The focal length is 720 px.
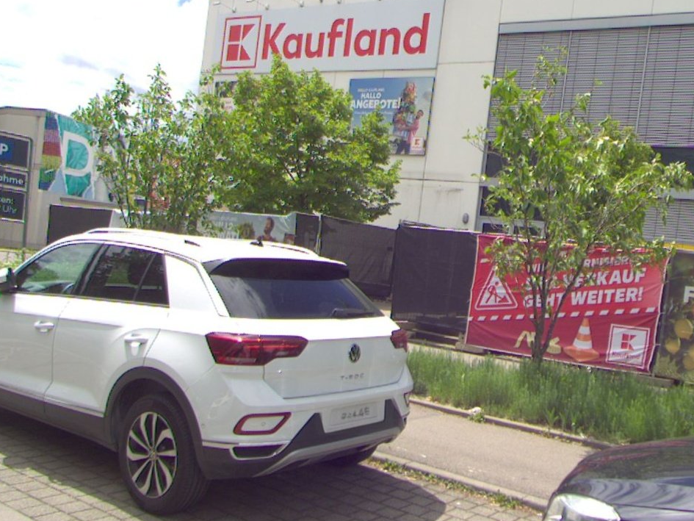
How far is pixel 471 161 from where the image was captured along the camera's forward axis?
76.6 ft

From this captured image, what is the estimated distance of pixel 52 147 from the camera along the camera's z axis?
59.9 m

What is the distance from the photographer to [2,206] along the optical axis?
18.0 metres

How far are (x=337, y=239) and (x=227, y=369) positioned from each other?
1423cm

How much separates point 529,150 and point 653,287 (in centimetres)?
509

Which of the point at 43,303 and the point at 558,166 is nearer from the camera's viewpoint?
the point at 43,303

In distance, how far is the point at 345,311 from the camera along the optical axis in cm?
460

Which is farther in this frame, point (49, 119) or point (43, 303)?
point (49, 119)

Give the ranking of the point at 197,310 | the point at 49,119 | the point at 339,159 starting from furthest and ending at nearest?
the point at 49,119, the point at 339,159, the point at 197,310

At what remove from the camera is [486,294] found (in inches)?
515

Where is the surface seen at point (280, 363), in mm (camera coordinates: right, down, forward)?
(-356, 547, 4058)

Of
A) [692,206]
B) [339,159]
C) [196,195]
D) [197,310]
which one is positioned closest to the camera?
[197,310]

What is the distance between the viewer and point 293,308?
167 inches

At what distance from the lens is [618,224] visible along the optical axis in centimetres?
803

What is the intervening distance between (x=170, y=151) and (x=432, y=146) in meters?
13.0

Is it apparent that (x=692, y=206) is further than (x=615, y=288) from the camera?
Yes

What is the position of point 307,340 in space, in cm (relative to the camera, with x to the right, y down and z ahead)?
(-21, 44, 415)

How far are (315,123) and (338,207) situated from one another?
2255 millimetres

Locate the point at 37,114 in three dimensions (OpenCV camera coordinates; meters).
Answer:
(-22.88, -10.42, 59.14)

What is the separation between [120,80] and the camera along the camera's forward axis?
13406 millimetres

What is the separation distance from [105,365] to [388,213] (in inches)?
667

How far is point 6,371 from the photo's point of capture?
5406 millimetres

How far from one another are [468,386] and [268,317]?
4.00 m
